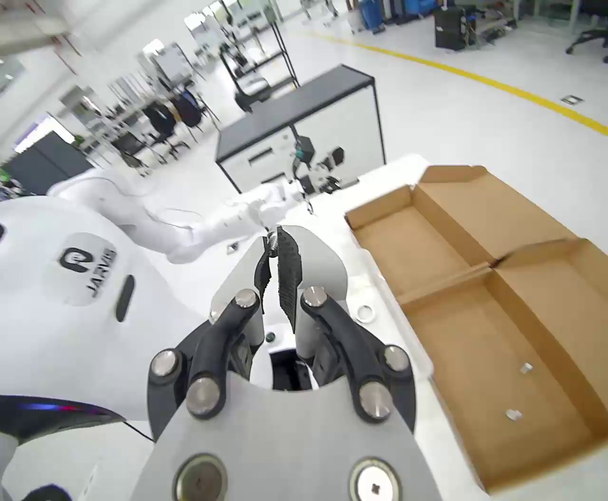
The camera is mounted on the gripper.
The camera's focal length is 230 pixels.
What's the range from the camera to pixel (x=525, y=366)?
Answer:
The depth is 14.9 inches.
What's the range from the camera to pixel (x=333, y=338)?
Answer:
The depth is 3.0 inches.
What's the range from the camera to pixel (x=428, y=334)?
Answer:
The depth is 19.0 inches.
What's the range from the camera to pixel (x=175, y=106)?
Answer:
The depth is 117.6 inches.
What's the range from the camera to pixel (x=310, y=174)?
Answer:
The depth is 22.8 inches.
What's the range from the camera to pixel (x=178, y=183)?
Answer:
The depth is 117.3 inches.
